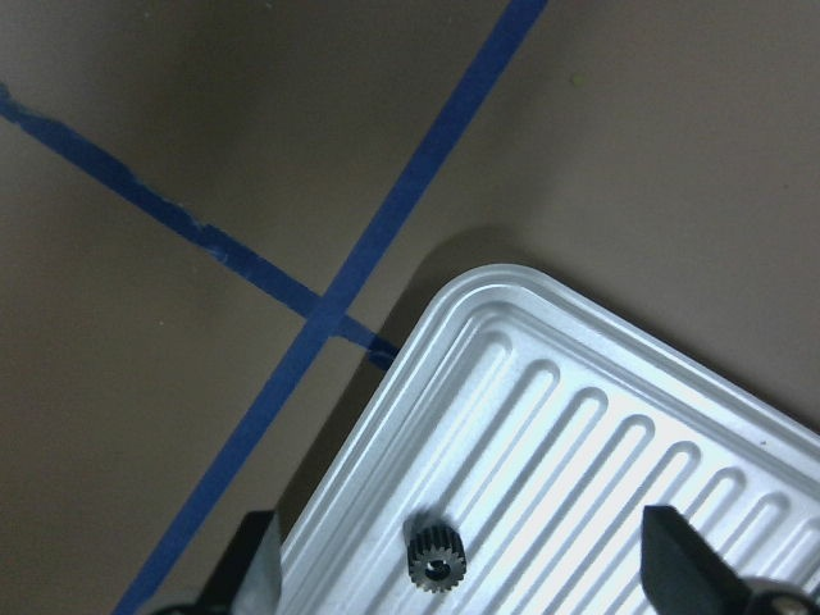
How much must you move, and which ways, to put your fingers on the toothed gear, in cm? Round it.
left: 0 centimetres, down: 5 centimetres, forward: 6 centimetres
